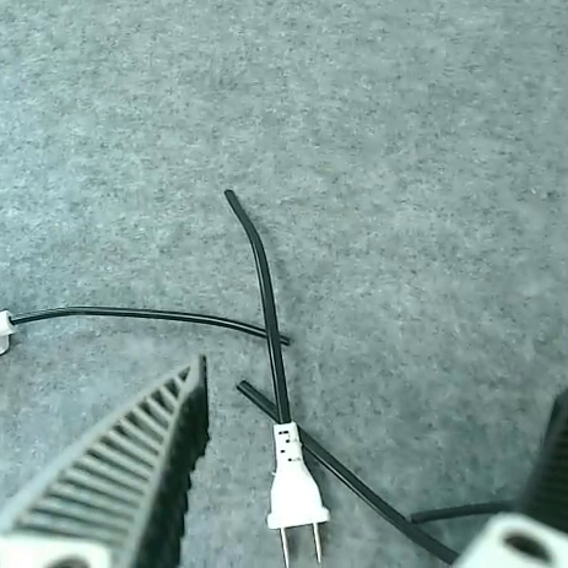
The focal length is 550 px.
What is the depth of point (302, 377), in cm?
24.4
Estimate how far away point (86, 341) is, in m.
0.26
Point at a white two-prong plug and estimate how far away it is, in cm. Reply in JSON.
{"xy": [296, 499], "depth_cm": 21.3}
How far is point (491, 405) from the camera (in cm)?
23.5
